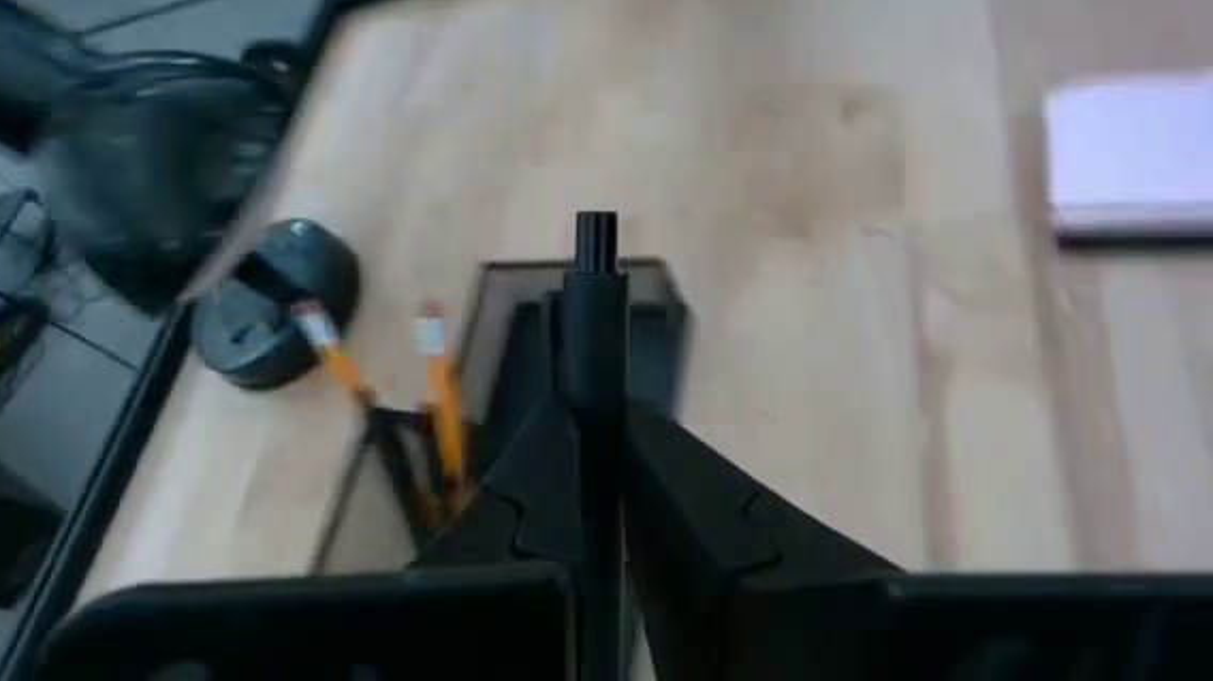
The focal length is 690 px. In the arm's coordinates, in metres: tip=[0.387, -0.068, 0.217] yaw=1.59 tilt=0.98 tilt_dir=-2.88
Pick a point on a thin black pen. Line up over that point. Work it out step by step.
Thin black pen: pixel (592, 349)
Where the gripper would land: (599, 424)
Offset right in the picture: about 0.003 m
Offset up in the picture: about 0.007 m
Picture right, in the arm's axes = (cos(yaw), sin(yaw)) = (cos(1.59), sin(1.59)) = (-0.019, 1.000)
Picture up, in the arm's axes = (-sin(yaw), cos(yaw)) = (-1.000, -0.019)
Move = offset right * picture right + offset up * picture up = 0.003 * (-0.019, 1.000) + 0.007 * (-1.000, -0.019) = (-0.007, 0.003) m
Goal = tip + move = (0.387, -0.068) + (-0.007, 0.003) = (0.380, -0.065) m
Length of the move = sqrt((-0.007)^2 + 0.003^2) = 0.008 m
Lined up already (within 0.02 m)? 0.008 < 0.02, so yes
